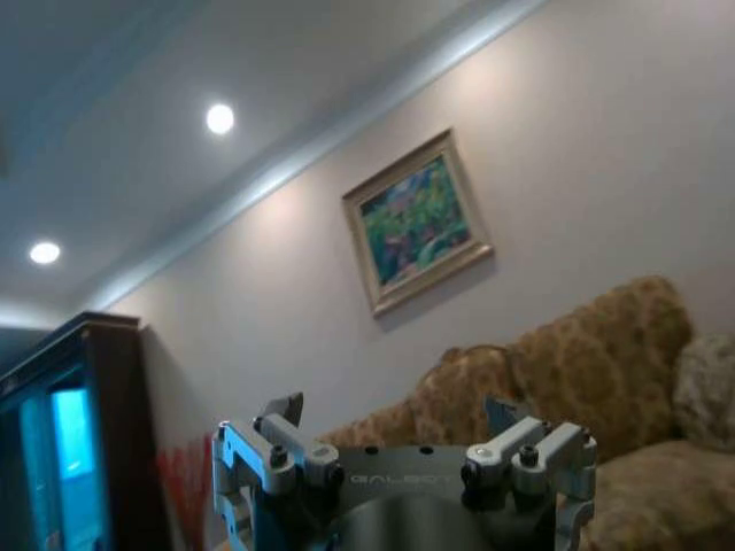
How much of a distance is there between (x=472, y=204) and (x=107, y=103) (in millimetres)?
2035

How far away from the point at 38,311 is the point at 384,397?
2768 mm

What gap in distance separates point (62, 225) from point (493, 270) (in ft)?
9.059

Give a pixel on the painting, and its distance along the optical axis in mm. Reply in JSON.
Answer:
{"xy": [417, 222], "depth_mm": 2323}

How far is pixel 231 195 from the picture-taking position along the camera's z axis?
2.727 metres

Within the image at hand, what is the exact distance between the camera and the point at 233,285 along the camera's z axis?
267.6cm

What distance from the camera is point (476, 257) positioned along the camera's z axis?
2.182 meters

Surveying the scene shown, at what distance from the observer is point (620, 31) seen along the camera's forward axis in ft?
6.948

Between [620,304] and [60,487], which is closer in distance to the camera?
[620,304]

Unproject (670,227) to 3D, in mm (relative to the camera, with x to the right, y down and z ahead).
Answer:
(1549, -200, 1921)

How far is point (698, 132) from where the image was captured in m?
1.938

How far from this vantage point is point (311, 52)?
215.1 cm

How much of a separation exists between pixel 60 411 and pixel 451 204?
2826 mm

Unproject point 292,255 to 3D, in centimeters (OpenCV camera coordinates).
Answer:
(-54.2, -12.5, 256.6)

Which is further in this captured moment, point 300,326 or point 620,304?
point 300,326

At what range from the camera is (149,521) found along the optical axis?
246.4 centimetres

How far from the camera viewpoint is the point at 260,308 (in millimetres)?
2584
